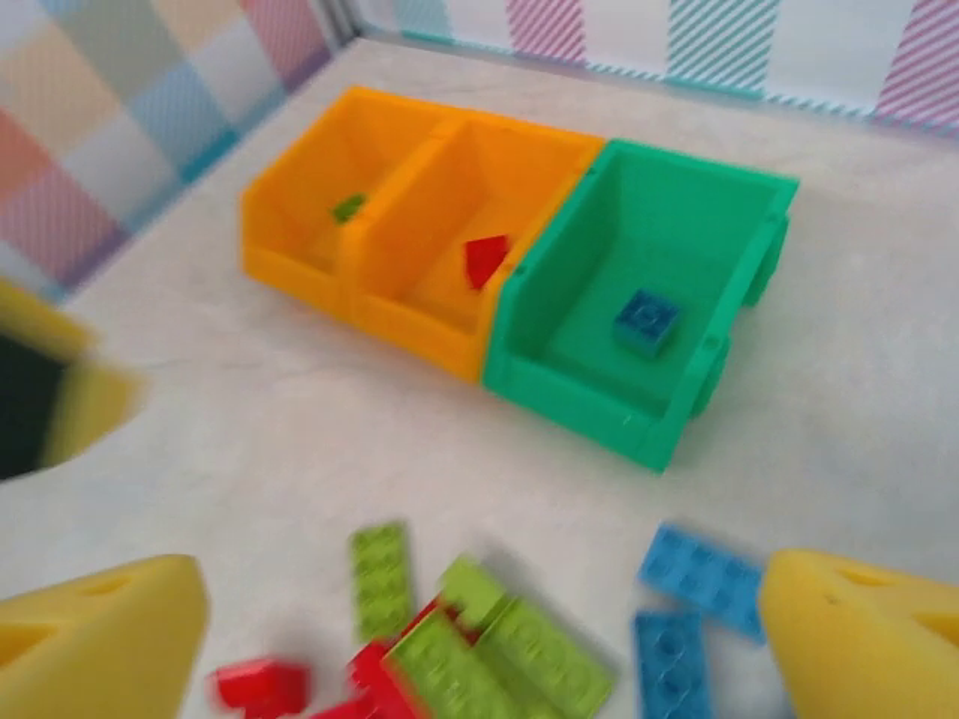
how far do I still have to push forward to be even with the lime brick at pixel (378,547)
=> 0.197 meters
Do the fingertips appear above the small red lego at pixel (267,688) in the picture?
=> yes
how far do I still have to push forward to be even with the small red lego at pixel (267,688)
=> 0.120 meters
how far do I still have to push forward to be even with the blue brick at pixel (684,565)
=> 0.152 meters
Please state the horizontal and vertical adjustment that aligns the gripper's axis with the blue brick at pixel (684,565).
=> 0.104 meters right; 0.150 meters down
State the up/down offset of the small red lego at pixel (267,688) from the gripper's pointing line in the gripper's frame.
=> 0.201 meters down
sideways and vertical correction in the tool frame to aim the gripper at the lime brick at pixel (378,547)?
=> 0.058 meters left; 0.181 meters down
